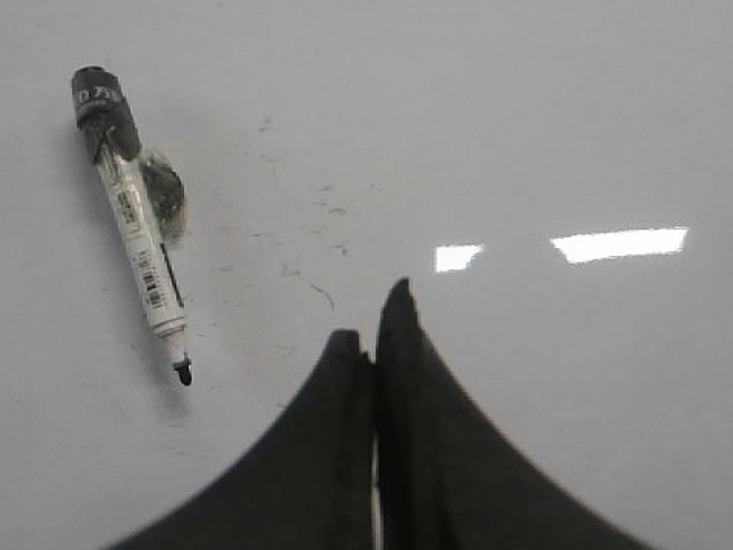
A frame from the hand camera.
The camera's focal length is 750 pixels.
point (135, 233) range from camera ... 0.31 m.
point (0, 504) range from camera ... 0.33 m.
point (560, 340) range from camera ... 0.33 m.
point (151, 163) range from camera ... 0.32 m.
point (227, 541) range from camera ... 0.06 m.
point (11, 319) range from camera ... 0.33 m.
